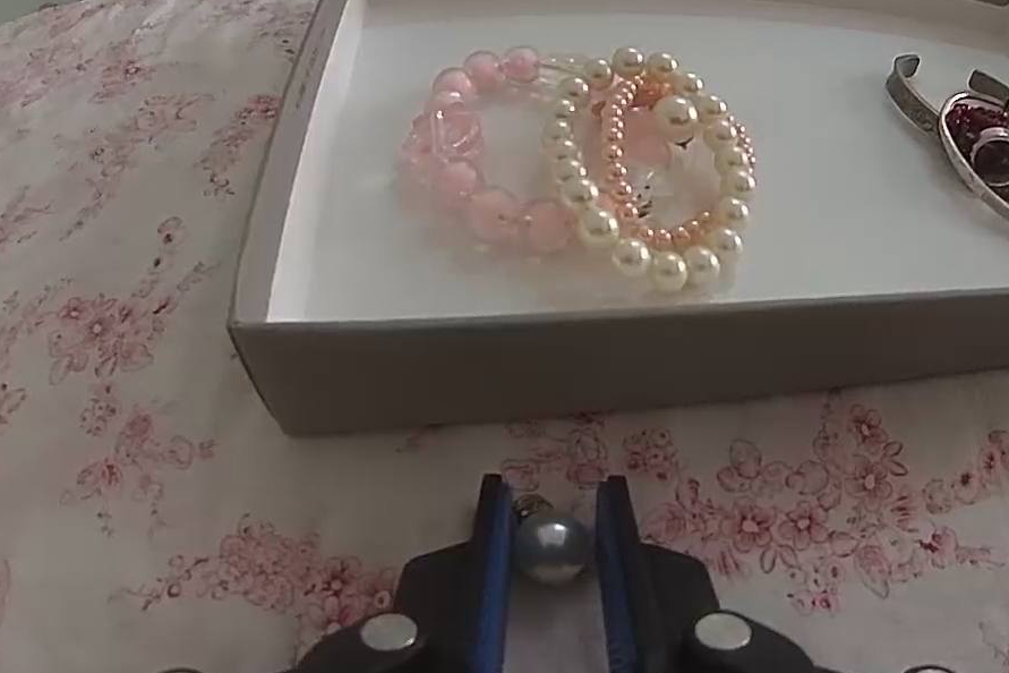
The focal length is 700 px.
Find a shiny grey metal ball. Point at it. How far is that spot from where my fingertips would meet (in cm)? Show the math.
Where the fingertips would meet: pixel (551, 514), depth ≈ 13.1 cm
Shiny grey metal ball: pixel (553, 546), depth ≈ 11.7 cm
Ahead = object depth − fingertip depth = 11.7 − 13.1 = -1.4 cm
Right of the fingertips ≈ 0.0 cm
Down from the fingertips ≈ 0.2 cm
Total distance = √(ahead² + right² + down²) = √((-1.4)² + 0.0² + 0.2²) = 1.4 cm
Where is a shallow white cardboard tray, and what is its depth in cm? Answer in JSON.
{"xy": [917, 250], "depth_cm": 17.7}
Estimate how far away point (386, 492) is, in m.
0.130
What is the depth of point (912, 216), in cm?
18.6
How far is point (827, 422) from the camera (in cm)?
14.3
